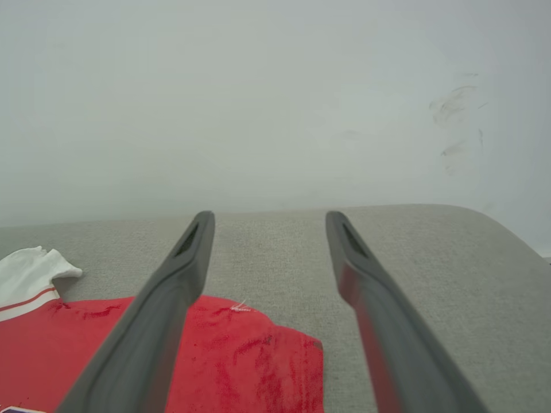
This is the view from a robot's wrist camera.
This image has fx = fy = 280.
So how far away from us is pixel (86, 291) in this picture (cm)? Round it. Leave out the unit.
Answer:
32
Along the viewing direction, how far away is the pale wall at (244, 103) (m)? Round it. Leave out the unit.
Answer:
0.54
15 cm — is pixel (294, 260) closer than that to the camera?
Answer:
no
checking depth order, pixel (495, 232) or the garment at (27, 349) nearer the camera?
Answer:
garment at (27, 349)
